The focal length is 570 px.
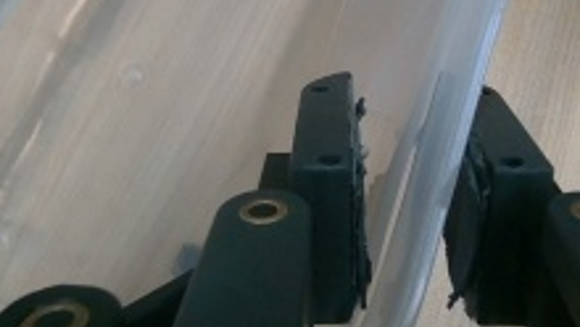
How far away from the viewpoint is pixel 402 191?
9.0 centimetres

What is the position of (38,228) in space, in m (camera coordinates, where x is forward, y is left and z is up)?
(0.163, 0.067, -0.017)

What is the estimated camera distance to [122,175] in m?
0.17

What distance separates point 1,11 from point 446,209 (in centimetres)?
15.2

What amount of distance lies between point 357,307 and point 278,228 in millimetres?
25

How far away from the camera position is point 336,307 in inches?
3.43

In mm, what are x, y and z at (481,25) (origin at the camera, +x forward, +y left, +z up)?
(83, -29, 21)

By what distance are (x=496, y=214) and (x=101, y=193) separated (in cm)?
11.9

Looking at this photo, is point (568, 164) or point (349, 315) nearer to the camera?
point (349, 315)

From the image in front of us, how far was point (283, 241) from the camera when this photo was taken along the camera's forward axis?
0.236ft

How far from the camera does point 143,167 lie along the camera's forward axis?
0.555 feet

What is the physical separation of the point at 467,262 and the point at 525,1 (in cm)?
14.7

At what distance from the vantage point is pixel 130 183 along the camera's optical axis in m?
0.17

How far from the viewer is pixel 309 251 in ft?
0.23

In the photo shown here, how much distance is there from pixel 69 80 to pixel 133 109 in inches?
0.80

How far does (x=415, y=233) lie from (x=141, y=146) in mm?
105

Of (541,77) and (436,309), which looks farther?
(541,77)

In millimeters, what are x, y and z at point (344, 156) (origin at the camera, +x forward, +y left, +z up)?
(85, -8, 1)

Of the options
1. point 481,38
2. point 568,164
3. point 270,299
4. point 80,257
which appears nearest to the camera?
point 270,299

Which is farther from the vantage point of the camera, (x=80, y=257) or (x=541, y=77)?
(x=541, y=77)

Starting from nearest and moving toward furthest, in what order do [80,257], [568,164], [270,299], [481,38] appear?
[270,299] → [481,38] → [80,257] → [568,164]

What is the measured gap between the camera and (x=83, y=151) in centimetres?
16.9

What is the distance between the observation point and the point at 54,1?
180mm
